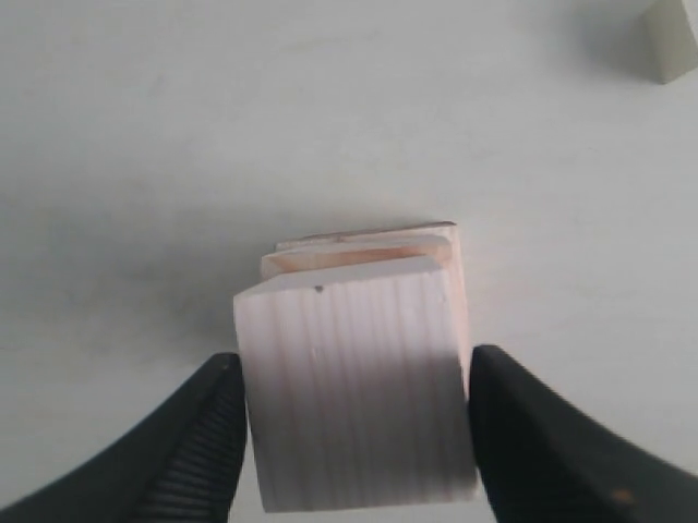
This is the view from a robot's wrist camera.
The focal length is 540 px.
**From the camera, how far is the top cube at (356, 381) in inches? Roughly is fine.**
5 inches

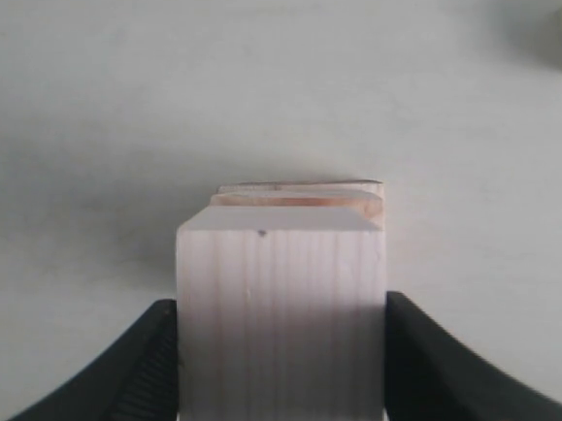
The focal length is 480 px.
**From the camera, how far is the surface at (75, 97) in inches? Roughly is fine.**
12 inches

